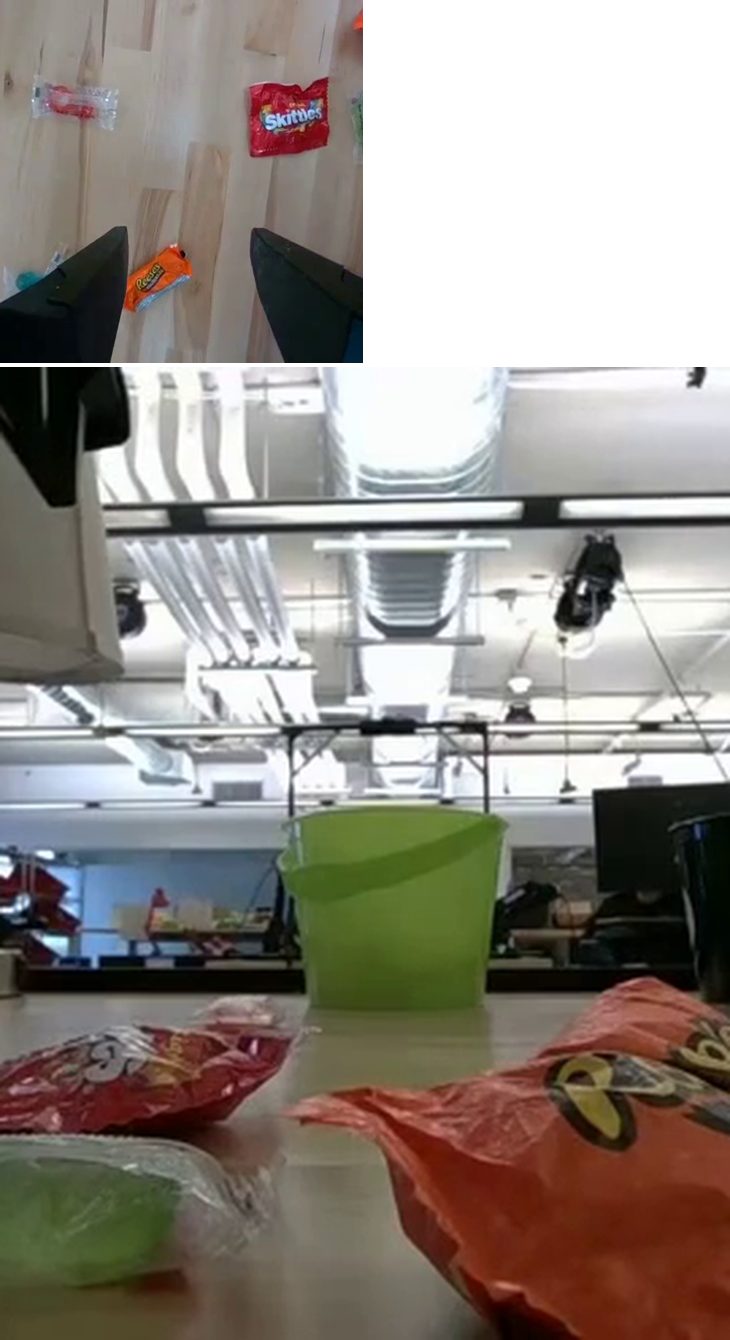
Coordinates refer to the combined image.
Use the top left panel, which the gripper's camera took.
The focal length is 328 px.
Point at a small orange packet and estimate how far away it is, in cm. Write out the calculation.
Pixel: (156, 277)
Edge pixels: (144, 263), (163, 293)
Size in the image = √((163 - 144)² + (293 - 263)²) = 36 px
Physical size ≈ 3.6 cm
Depth = focal length × physical size / size in the image = 328 × 3.6 / 36 = 32.8 cm
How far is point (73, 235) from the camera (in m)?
0.32
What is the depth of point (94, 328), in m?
0.07
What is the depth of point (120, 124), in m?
0.31
